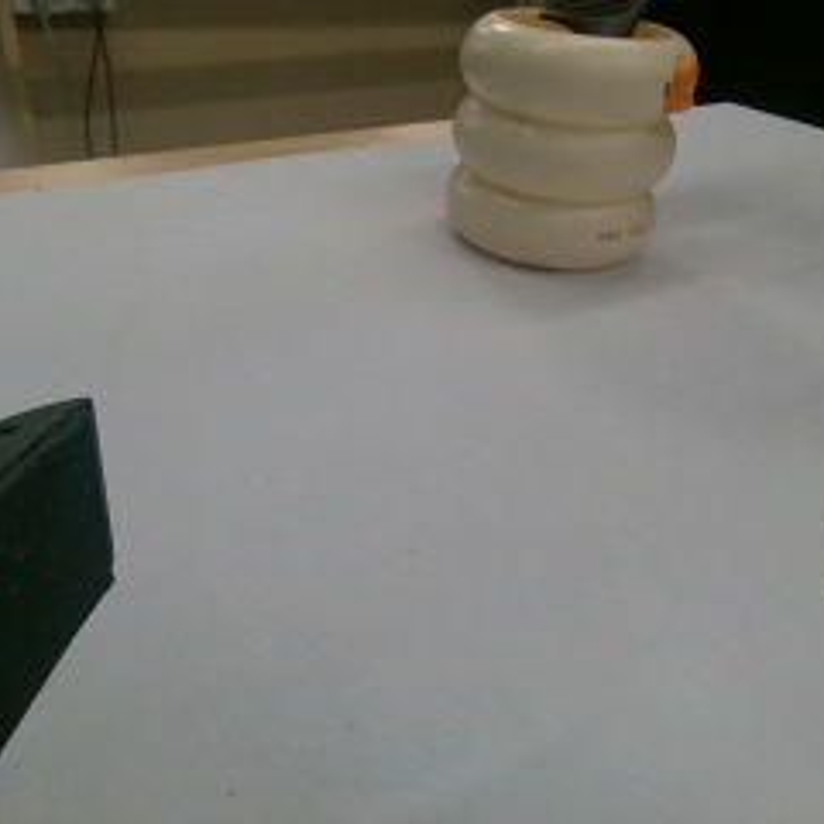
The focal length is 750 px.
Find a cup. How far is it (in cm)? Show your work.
Pixel: (564, 139)
Opposite edges: (454, 125), (671, 157)
Size in pixels = √((671 - 454)² + (157 - 125)²) = 219 px
Actual size ≈ 9.7 cm
Distance = focal length · actual size / size in pixels = 750 · 9.7 / 219 = 33.2 cm
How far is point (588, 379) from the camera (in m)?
0.275
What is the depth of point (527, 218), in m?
0.332
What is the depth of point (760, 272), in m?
0.366
